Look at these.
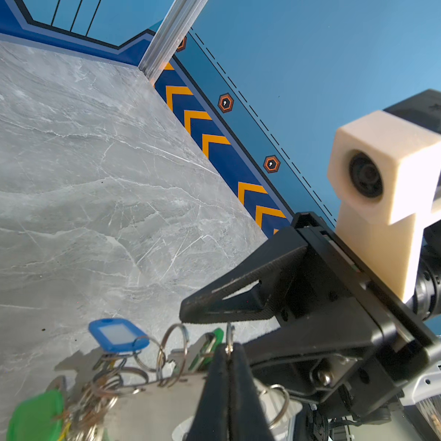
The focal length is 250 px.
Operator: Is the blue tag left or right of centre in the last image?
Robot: left
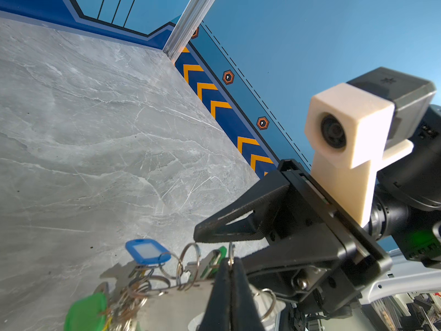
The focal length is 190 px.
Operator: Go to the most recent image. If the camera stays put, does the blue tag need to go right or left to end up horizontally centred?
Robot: right
